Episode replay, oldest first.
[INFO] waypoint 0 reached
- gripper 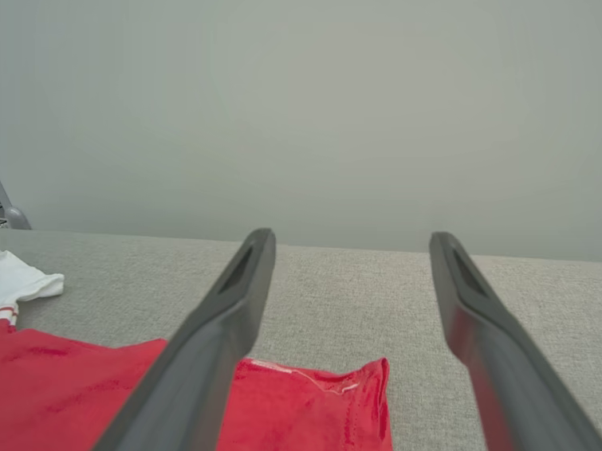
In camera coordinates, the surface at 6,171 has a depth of 29.8 inches.
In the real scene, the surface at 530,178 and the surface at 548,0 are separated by 8.3 inches, point to point.
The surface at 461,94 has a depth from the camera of 17.8 inches.
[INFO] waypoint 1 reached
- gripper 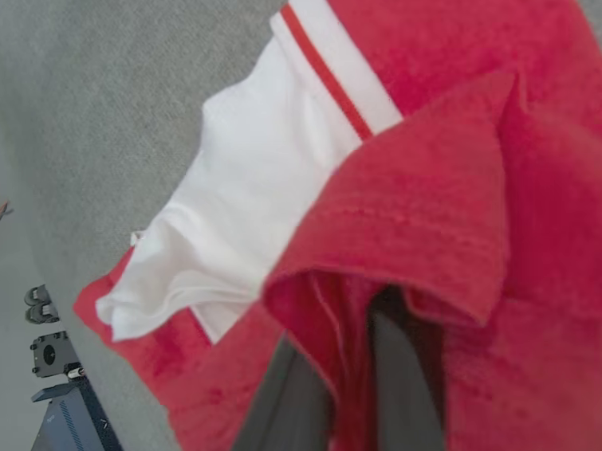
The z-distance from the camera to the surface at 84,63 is 7.6 inches.
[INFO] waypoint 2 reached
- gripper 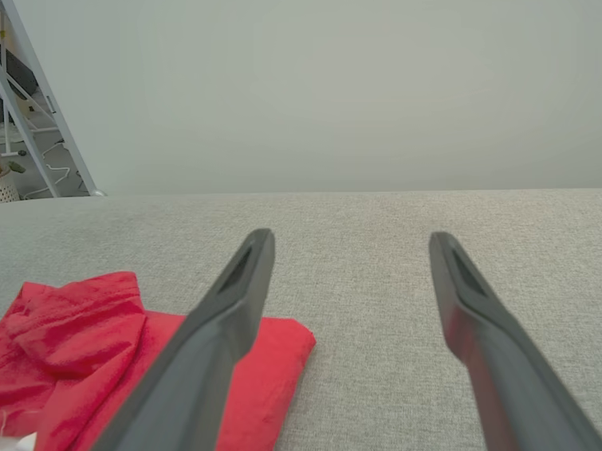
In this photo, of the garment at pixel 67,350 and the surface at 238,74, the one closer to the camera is the garment at pixel 67,350.
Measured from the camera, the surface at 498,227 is 13.8 inches away.
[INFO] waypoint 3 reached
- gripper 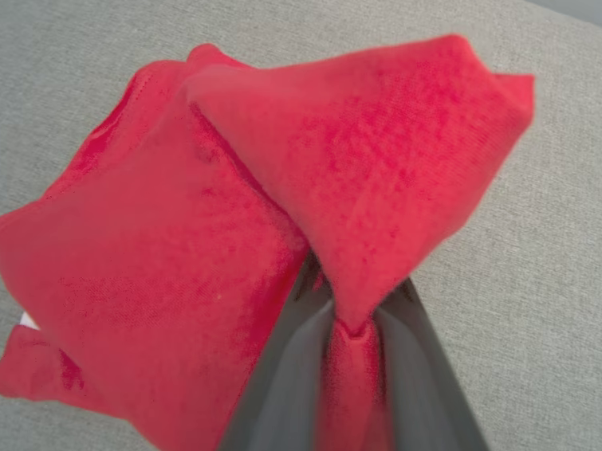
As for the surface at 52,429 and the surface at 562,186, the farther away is the surface at 562,186.
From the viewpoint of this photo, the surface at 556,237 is 8.8 inches away.
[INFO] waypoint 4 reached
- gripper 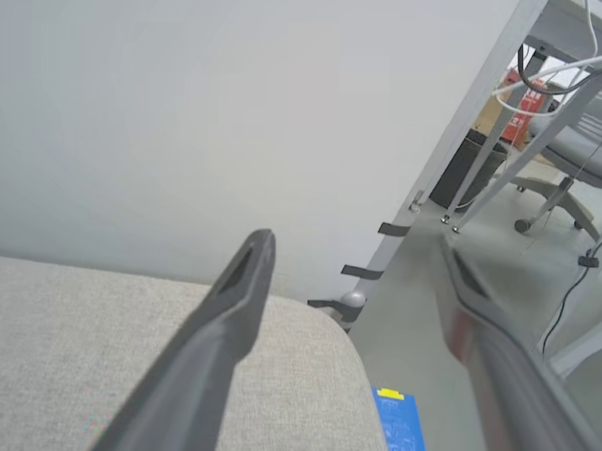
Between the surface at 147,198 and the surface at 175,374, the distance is 19.1 inches.
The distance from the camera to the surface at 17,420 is 10.0 inches.
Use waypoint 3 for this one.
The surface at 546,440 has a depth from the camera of 7.5 inches.
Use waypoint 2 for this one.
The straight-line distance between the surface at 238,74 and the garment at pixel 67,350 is 20.5 inches.
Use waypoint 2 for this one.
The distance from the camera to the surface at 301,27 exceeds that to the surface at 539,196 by 6.9 inches.
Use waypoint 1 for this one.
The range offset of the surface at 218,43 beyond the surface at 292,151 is 1.1 inches.
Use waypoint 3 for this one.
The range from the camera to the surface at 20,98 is 9.4 inches.
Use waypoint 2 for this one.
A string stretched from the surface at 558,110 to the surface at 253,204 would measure 17.8 inches.
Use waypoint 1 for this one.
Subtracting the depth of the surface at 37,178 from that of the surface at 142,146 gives -2.0 inches.
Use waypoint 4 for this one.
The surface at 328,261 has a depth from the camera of 23.8 inches.
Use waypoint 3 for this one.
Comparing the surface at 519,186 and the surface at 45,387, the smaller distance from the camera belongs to the surface at 45,387.
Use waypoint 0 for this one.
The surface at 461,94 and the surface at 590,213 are 9.4 inches apart.
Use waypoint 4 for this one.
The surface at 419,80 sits 17.4 inches from the camera.
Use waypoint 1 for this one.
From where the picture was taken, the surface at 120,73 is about 7.0 inches away.
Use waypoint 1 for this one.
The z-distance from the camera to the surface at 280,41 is 4.7 inches.
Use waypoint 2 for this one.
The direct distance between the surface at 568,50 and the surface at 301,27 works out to 14.8 inches.
